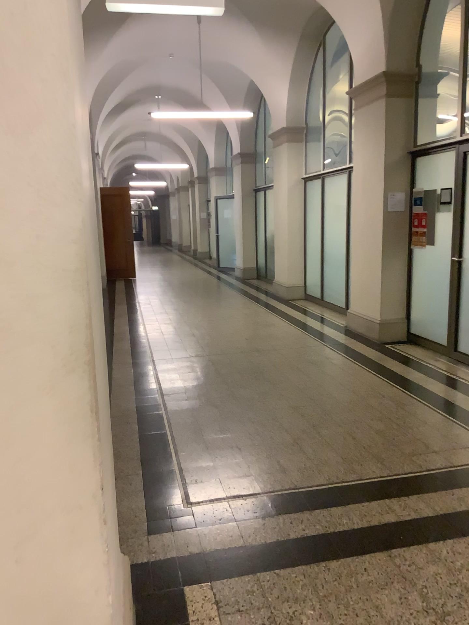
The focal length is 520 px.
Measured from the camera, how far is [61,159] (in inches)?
39.5

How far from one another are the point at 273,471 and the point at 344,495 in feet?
1.52

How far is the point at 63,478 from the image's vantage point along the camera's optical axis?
111 centimetres

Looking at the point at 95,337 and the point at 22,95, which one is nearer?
the point at 22,95

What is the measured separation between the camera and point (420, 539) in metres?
2.43

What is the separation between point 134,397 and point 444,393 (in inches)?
102

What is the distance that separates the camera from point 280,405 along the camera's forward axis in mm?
4188

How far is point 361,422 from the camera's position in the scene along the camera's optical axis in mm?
3807

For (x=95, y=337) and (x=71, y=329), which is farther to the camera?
(x=95, y=337)

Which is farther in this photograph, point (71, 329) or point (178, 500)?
point (178, 500)

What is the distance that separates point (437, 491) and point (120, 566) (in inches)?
77.7

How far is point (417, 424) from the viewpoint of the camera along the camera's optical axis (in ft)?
12.2

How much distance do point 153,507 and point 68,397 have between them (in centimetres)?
184

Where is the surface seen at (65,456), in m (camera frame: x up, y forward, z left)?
(-0.32, 1.10, 0.36)

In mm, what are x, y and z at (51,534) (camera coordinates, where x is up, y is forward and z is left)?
(-491, 1114, 390)

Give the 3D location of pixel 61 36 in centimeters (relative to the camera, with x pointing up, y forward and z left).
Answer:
(51, 99, 33)

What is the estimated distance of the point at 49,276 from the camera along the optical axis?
3.43 feet

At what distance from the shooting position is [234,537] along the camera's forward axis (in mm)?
2473

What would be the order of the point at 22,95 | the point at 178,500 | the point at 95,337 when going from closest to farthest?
the point at 22,95, the point at 95,337, the point at 178,500

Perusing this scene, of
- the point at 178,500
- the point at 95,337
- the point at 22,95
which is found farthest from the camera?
the point at 178,500

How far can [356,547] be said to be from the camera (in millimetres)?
2377

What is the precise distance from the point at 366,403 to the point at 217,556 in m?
2.20

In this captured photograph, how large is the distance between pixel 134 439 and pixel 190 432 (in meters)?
0.39
